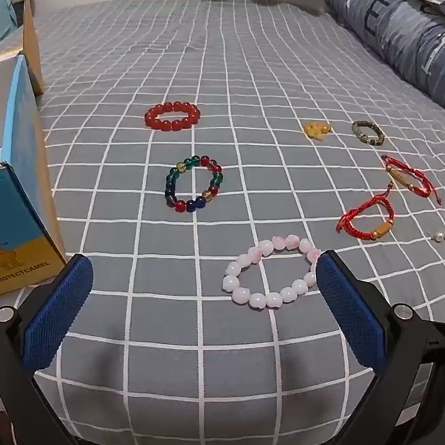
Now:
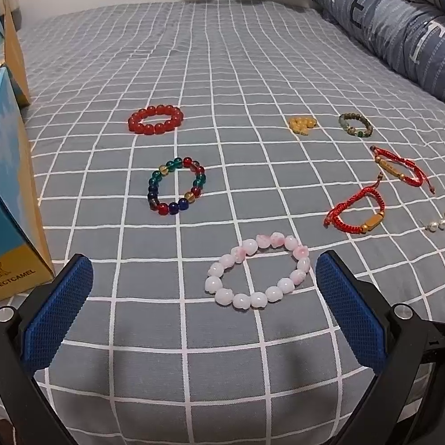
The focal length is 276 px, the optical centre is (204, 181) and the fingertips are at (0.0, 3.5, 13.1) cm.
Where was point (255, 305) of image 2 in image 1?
[270, 305]
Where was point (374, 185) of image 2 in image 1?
[384, 194]
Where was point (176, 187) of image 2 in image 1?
[193, 185]
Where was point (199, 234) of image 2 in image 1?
[216, 233]
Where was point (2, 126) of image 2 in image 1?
[21, 115]
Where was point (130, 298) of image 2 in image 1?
[147, 293]
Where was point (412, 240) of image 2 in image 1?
[418, 249]
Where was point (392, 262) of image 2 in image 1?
[399, 269]
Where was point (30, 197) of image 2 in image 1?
[45, 188]
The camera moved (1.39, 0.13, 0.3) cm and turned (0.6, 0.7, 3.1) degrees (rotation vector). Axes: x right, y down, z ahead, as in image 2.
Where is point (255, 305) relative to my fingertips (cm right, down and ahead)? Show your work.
Same point in image 1: (270, 305)
Lens distortion: too large to triangulate
Depth by eye ≈ 17.0 cm
Right of the camera ≈ 3.4 cm
Down from the camera ≈ 8.3 cm
Offset = (right, down, depth) - fingertips = (3.4, 8.3, 17.0) - (0.0, 3.5, 13.1) = (3.4, 4.8, 3.9) cm
Is that point where the fingertips would close? no
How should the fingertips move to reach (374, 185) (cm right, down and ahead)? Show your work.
Same point in image 1: (384, 194)
Lens distortion: too large to triangulate
Depth by eye ≈ 26.8 cm
Right of the camera ≈ 19.1 cm
Down from the camera ≈ 0.5 cm
Offset = (right, down, depth) - fingertips = (19.1, 0.5, 26.8) - (0.0, 3.5, 13.1) = (19.1, -3.0, 13.7) cm
Is that point where the fingertips would close? no
